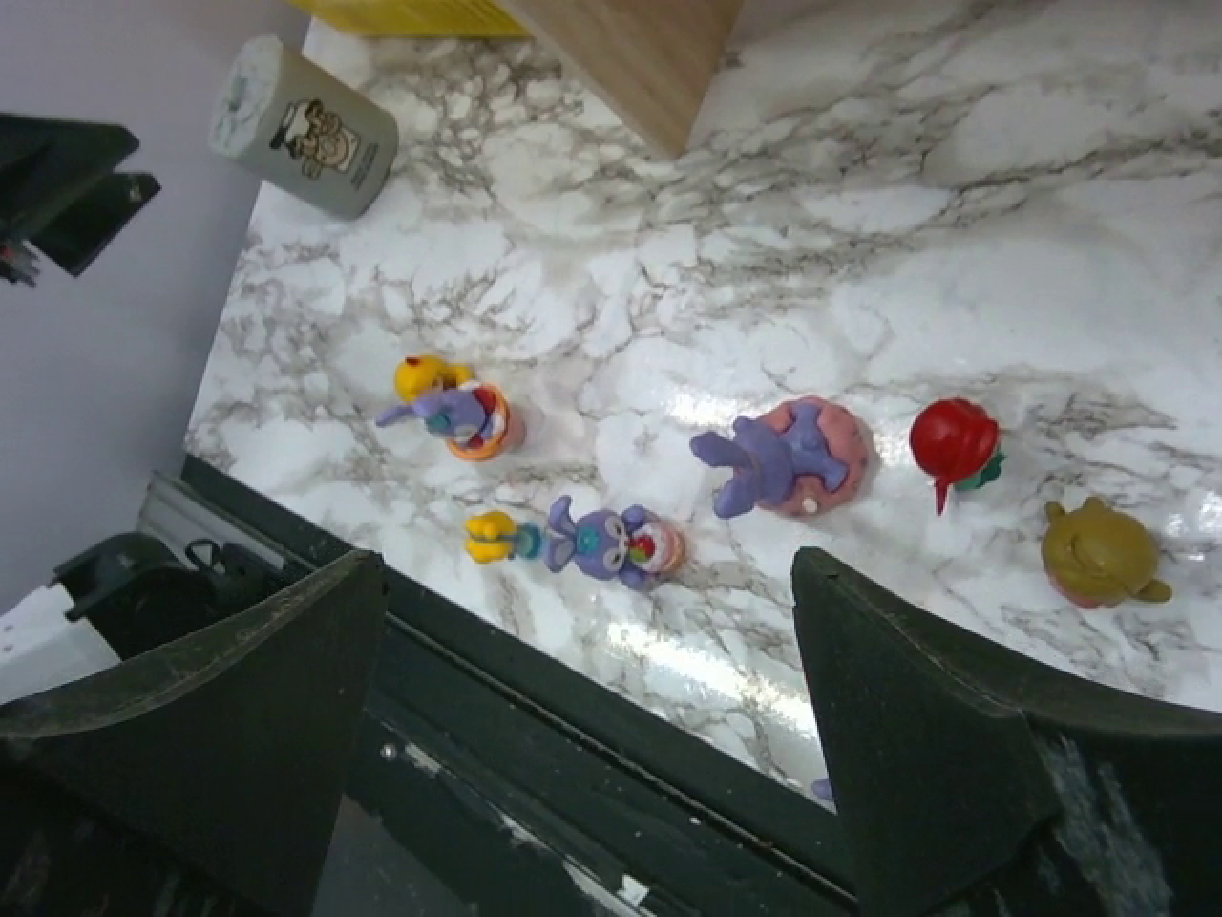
depth check: the grey paper-wrapped roll at column 291, row 123 vs the red toy at column 951, row 438, which is farther
Answer: The grey paper-wrapped roll
distance camera the purple bunny at column 770, row 459
Answer: About 13.5in
the grey paper-wrapped roll at column 291, row 123 how wide
Answer: About 3.8in
